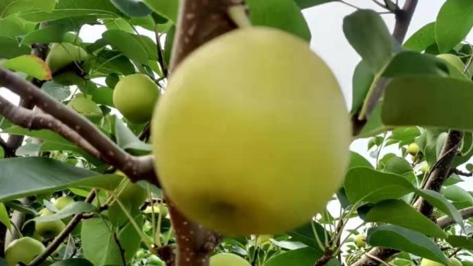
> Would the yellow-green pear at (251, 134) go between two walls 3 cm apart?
no
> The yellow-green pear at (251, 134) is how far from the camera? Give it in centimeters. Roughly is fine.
31
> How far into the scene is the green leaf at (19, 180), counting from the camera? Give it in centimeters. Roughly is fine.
55
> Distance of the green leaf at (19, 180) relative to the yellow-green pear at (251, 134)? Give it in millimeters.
275
